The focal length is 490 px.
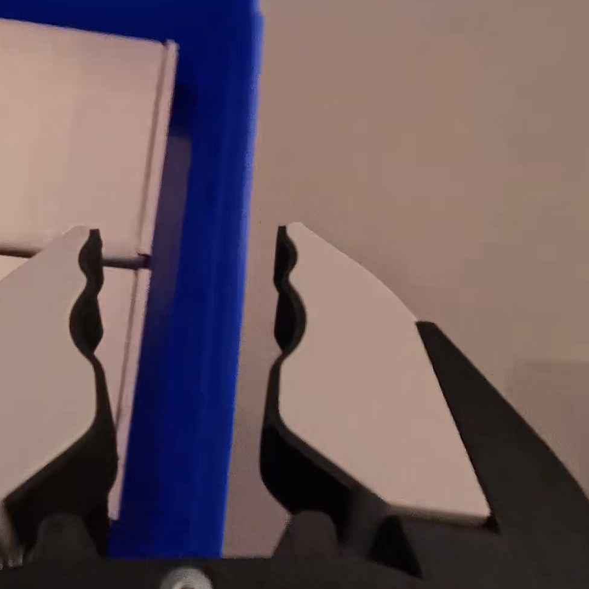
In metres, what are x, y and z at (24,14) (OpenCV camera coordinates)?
(-0.132, -0.138, 0.206)

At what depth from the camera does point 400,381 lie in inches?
3.46

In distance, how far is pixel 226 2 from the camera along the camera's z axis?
20.8 centimetres

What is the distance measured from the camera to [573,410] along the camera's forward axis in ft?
1.163

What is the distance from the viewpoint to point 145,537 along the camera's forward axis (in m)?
0.224

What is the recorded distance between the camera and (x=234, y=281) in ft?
0.557

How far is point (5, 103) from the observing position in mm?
188

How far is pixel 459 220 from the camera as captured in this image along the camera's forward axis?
32.3 centimetres

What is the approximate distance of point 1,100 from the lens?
18.8 centimetres

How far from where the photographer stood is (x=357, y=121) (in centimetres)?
30.7

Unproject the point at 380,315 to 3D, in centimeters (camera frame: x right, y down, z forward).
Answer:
(1.5, 0.3, 10.2)
